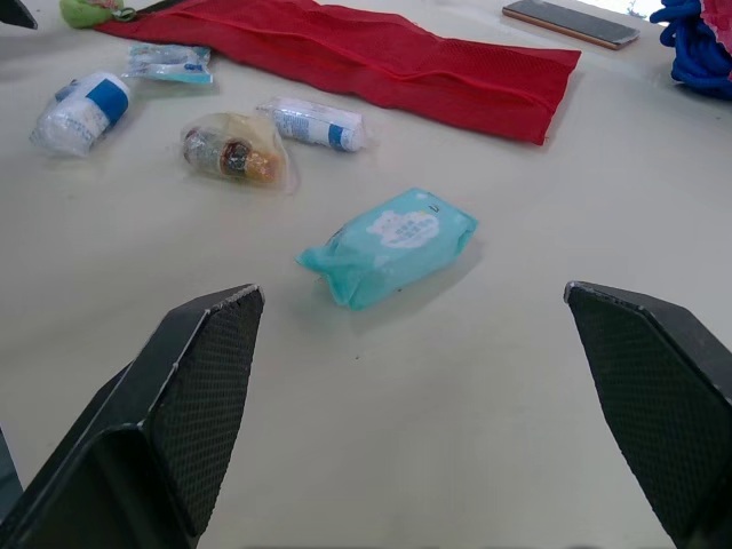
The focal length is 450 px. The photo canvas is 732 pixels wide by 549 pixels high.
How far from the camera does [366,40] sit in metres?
0.424

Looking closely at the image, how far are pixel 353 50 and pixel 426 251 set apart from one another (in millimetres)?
275

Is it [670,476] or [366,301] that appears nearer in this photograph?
[670,476]

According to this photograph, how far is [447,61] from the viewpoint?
398 mm

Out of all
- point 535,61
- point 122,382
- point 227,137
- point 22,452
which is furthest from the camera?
point 535,61

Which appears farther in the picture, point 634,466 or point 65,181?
point 65,181

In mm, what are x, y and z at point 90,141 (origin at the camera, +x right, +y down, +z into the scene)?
(-188, -92, 299)

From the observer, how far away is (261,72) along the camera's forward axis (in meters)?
0.395

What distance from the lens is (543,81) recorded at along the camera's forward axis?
1.255 feet

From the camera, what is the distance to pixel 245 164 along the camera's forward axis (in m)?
0.281

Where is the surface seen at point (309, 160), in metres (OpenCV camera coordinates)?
(-0.040, -0.077, 0.298)

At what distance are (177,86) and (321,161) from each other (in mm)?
170

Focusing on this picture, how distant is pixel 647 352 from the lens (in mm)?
72

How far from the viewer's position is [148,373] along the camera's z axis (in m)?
0.062

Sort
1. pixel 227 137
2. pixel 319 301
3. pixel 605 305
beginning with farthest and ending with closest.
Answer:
pixel 227 137 > pixel 319 301 > pixel 605 305

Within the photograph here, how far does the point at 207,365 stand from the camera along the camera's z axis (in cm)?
7.1

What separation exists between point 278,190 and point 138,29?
0.309m

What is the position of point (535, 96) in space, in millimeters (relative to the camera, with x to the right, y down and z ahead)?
(133, -144, 354)

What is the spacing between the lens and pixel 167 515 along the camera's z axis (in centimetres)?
6.1

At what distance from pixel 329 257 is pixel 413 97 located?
20.5 centimetres

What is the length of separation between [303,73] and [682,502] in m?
0.398

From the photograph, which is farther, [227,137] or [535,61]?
[535,61]
